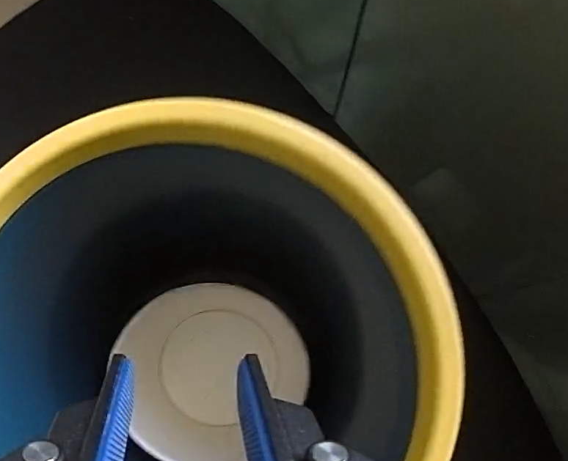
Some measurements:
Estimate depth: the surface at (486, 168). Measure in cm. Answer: 53.6 cm
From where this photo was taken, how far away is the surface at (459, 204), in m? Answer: 0.652 m
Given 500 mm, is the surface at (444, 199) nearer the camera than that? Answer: Nope
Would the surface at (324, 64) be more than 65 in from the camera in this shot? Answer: Nope
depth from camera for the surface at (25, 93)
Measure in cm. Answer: 88.0 cm
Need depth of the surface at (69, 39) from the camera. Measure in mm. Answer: 915 mm
